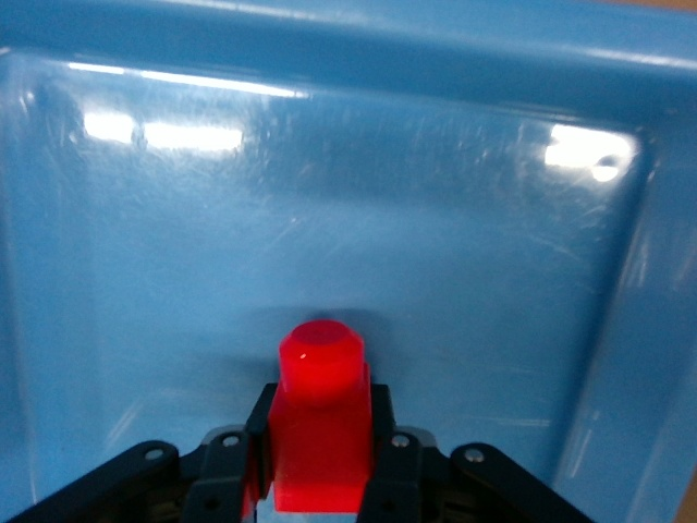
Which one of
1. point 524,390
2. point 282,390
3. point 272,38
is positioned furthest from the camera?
point 524,390

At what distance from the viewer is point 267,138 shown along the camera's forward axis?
0.134m

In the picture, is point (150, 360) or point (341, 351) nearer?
point (341, 351)

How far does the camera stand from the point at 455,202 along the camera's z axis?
140 millimetres

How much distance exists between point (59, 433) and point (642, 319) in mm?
222

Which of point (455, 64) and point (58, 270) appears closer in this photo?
point (455, 64)

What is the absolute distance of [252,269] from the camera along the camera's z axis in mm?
147

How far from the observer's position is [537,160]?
0.137 m

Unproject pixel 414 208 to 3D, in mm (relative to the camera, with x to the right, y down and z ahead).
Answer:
(21, -19, 140)

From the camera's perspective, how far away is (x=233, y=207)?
5.54 inches

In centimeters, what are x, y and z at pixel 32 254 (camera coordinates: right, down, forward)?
(-11.1, -0.4, 14.5)

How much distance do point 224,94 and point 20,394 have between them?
0.449 ft

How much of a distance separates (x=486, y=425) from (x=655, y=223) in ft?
0.307

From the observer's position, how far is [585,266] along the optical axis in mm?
147

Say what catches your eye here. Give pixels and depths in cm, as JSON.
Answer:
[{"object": "red block", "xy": [320, 430], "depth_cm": 12.4}]

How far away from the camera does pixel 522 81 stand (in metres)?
0.123

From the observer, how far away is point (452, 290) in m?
0.149
